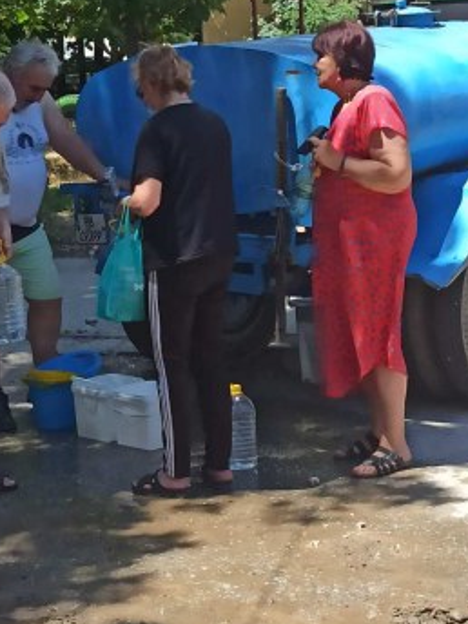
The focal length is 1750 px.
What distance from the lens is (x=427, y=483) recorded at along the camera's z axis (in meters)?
6.73

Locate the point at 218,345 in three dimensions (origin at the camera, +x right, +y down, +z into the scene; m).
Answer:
(-0.06, 0.13, 6.64)

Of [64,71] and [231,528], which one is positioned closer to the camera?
[231,528]

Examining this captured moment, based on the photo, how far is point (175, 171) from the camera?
21.0 ft

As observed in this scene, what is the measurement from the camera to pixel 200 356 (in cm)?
664

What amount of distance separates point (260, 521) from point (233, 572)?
1.90 ft

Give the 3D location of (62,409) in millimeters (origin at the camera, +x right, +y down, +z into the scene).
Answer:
(-753, 426, 7700)

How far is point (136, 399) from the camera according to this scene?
732cm

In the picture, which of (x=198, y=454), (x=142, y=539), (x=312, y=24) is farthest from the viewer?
(x=312, y=24)

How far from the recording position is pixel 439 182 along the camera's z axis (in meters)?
7.56

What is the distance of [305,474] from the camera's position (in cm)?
696

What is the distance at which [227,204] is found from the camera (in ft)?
21.4

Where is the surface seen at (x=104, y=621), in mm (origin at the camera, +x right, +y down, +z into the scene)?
(-397, 946, 5388)

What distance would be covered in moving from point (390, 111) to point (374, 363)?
98 centimetres

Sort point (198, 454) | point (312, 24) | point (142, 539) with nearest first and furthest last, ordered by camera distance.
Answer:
point (142, 539)
point (198, 454)
point (312, 24)

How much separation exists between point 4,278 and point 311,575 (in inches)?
83.8

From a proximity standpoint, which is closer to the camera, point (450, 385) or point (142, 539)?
point (142, 539)

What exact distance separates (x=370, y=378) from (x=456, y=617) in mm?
1732

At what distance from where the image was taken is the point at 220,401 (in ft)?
21.9

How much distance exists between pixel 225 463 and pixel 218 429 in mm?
147

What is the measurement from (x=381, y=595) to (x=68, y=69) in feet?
56.5

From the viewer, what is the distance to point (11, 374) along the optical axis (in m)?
8.86

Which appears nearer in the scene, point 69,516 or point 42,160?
point 69,516
